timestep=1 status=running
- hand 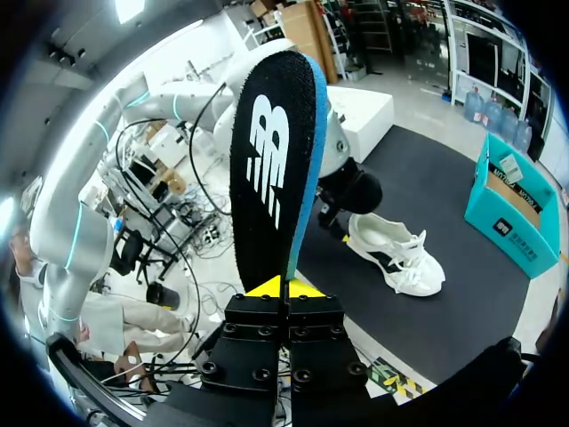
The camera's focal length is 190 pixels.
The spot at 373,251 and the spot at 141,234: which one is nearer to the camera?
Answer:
The nearer one is the spot at 373,251.
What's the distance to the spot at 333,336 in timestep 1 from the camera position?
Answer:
I'd estimate 0.07 m.
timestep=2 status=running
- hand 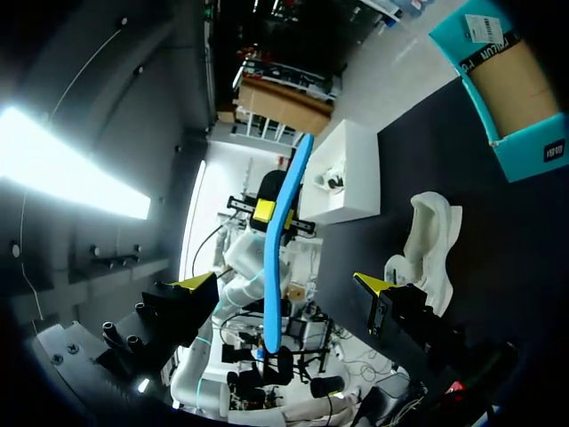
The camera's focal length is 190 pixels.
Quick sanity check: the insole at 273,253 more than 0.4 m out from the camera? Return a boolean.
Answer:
false
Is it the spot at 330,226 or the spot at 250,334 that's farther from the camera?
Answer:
The spot at 250,334.
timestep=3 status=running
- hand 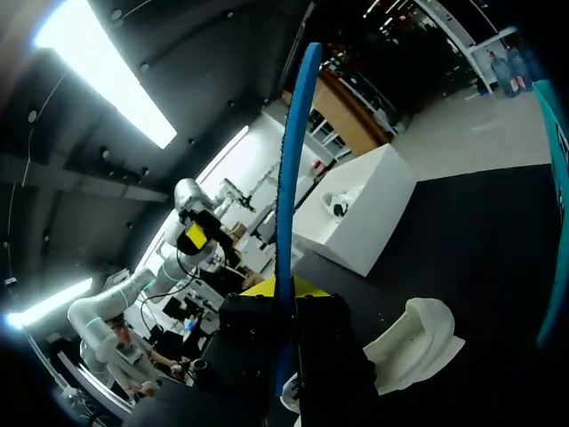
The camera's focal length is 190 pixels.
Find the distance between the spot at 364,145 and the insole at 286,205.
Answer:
It's about 3.49 m.
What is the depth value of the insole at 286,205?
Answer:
About 0.08 m.
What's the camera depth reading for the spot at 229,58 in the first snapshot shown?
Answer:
Approximately 3.01 m.
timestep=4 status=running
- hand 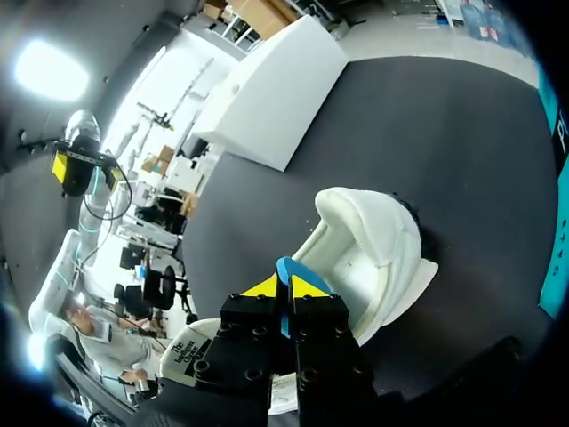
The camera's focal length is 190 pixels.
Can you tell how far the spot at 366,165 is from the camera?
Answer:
About 0.21 m.
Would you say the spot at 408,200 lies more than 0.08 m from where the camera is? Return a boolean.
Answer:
true
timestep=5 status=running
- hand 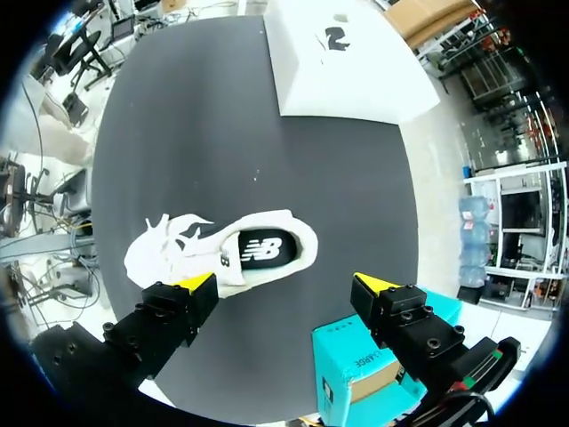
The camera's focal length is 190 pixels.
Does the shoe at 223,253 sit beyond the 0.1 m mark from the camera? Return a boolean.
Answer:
true
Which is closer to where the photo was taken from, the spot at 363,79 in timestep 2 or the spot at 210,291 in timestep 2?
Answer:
That's the spot at 210,291 in timestep 2.
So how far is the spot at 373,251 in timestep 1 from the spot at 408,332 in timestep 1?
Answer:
That's roughly 0.23 m.
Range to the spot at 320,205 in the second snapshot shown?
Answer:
Close to 0.89 m.
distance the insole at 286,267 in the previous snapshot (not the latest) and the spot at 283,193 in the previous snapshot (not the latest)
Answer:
About 0.20 m apart.
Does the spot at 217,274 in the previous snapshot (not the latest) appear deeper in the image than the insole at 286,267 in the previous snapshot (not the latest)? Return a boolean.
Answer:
true
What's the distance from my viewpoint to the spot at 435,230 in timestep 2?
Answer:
About 0.26 m from the camera.
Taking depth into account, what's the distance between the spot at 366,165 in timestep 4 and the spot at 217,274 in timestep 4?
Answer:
My estimate is 0.35 m.
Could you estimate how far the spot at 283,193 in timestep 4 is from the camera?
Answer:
Depth: 0.30 m.
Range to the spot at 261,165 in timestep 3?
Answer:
Somewhere near 4.57 m.
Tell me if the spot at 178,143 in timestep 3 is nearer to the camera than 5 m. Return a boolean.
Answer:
true
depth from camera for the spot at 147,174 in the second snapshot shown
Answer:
3.11 m from the camera.
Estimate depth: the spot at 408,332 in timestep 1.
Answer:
Its depth is about 0.30 m.
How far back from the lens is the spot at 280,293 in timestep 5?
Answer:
The spot at 280,293 in timestep 5 sits about 0.30 m away.
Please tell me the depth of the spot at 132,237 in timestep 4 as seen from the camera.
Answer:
Close to 1.51 m.
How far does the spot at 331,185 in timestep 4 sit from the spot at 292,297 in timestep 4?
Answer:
That's roughly 0.18 m.
